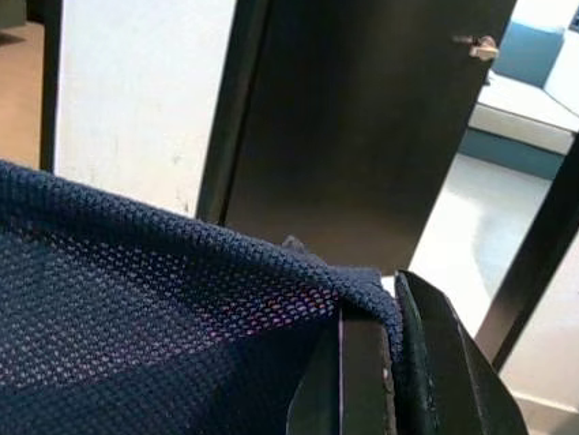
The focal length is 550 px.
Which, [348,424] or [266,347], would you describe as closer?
[348,424]

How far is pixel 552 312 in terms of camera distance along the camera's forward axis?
1.143 meters

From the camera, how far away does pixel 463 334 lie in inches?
3.35

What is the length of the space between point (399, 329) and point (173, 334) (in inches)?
1.58

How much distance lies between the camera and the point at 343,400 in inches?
2.87

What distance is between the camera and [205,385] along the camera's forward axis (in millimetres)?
101

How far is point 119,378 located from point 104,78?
3.426ft

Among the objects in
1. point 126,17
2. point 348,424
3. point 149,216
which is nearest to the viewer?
point 348,424

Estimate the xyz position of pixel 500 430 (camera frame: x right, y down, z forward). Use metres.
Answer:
(0.028, 0.028, 0.071)

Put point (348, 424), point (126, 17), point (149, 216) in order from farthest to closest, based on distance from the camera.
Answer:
point (126, 17)
point (149, 216)
point (348, 424)

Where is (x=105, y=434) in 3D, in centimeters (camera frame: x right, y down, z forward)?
(-3.3, 3.9, 10.4)

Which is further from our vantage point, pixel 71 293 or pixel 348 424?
pixel 71 293

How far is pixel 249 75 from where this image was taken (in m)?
1.087

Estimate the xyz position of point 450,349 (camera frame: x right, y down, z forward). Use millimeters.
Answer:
(24, 20, 81)

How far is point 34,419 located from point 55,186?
0.143 feet

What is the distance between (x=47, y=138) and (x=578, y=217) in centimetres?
106.7

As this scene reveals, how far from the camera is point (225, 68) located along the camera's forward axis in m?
1.026

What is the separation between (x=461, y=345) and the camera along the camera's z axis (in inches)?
3.25

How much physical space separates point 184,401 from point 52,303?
2.9 centimetres

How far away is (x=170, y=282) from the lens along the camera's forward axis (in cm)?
9.8

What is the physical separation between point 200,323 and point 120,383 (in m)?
0.019

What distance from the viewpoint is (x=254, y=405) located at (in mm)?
101
